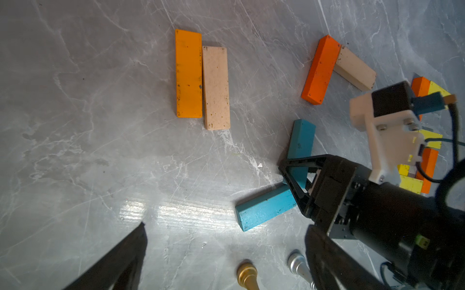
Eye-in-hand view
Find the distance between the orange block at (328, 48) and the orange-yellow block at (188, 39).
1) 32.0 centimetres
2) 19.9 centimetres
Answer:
2)
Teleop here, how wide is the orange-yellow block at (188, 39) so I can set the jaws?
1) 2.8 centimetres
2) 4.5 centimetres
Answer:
1)
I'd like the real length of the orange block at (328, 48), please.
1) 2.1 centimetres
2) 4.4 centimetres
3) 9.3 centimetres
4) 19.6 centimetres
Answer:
3)
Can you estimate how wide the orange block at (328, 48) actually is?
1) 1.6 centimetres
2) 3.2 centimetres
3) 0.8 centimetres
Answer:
2)
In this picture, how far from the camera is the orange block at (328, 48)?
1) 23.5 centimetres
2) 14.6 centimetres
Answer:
1)
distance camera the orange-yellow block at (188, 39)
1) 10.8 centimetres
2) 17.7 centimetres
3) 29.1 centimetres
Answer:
2)
